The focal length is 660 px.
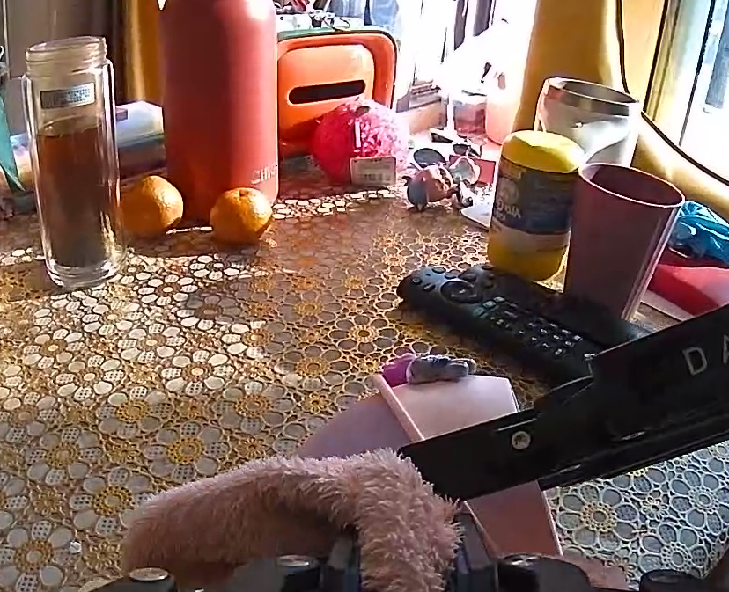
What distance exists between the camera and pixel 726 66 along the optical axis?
7.287ft

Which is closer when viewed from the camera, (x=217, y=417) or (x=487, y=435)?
(x=487, y=435)

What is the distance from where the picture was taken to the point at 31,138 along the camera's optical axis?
415 millimetres

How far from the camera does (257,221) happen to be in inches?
20.56

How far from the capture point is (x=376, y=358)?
0.411 metres

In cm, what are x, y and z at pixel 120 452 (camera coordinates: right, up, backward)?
(-13.0, -7.9, -32.4)

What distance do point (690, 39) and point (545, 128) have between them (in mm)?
793

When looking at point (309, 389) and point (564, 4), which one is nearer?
point (309, 389)

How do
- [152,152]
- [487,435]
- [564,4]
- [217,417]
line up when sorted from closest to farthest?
[487,435] < [217,417] < [152,152] < [564,4]

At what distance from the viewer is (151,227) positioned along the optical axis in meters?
0.525

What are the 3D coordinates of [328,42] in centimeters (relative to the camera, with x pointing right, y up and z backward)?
(-3.9, 26.5, -65.3)

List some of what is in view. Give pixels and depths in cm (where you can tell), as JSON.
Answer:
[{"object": "fluffy pink plush toy", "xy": [318, 503], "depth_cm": 12.4}, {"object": "yellow-lidded jar", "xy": [533, 208], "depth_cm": 46.5}, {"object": "red thermos", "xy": [218, 68], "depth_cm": 50.7}, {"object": "maroon cup", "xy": [622, 244], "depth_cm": 42.6}, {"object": "lace-covered table", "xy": [62, 420]}]

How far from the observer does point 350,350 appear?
0.417 metres

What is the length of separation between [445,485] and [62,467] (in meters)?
0.231

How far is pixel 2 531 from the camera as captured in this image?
0.270 meters

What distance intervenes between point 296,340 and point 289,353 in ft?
0.051

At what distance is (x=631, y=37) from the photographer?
1.082m

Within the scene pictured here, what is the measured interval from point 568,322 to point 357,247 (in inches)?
7.53
